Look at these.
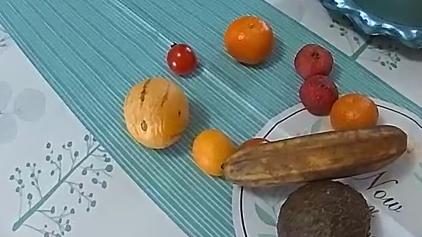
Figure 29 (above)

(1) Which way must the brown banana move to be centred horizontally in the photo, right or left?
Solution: left
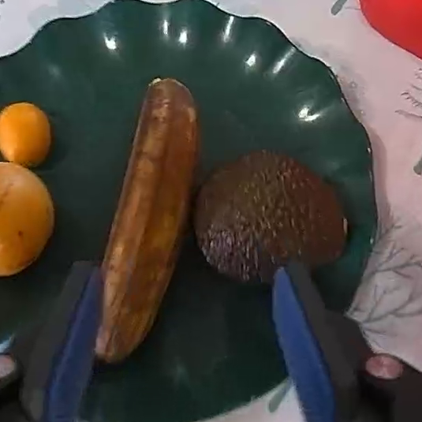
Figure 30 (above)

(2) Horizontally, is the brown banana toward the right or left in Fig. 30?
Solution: left
